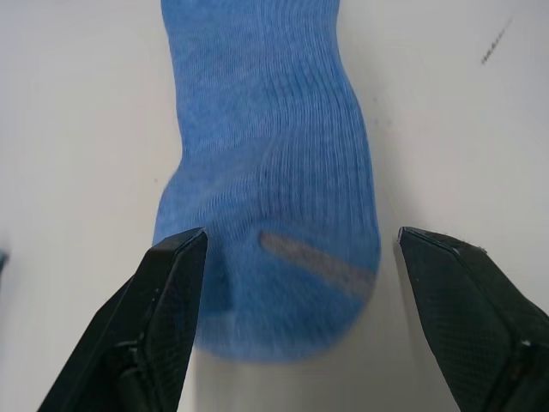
Give a pixel on the light blue sock, and its distance along the optical axis in centimeters.
=> 269,172, 11 cm
